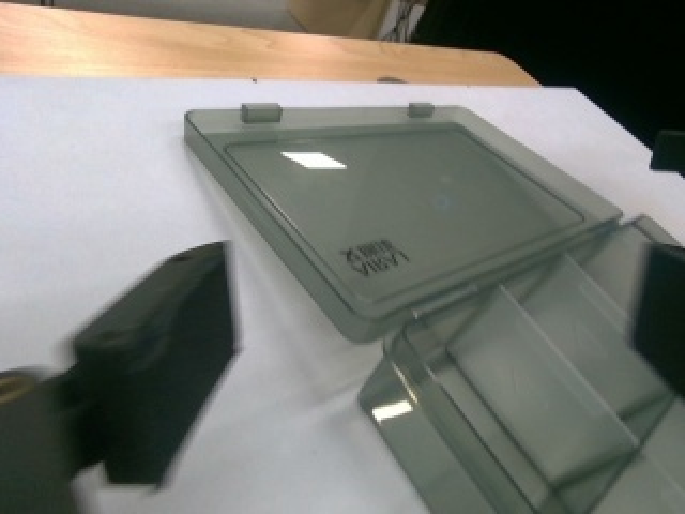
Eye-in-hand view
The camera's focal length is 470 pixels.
Input: Estimate depth: the tray seen at (531,395). Give it in centimeters. Just the number.
Output: 15.1
Input: what is distance between the lid seen at (403,202) and the tray seen at (531,395)
Give it in centimeters. Just the number.
Output: 12.1
Input: Say which is more distant from the camera: the lid seen at (403,202) or the white cover seen at (61,193).
Output: lid
Input: Quick one: depth of the spot at (255,264)? Give it in centimeters. Just the number.
Output: 18.1
